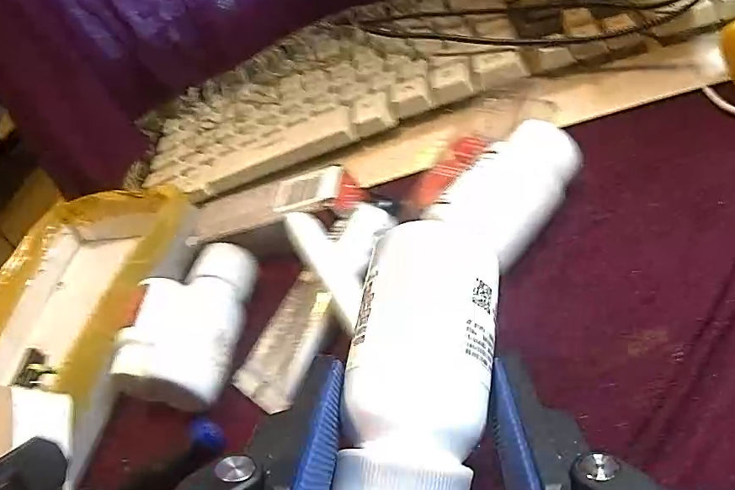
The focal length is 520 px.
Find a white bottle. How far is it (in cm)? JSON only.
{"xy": [423, 345], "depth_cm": 10.7}
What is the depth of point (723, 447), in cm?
11.1
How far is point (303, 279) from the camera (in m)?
0.22
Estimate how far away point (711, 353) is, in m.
0.13
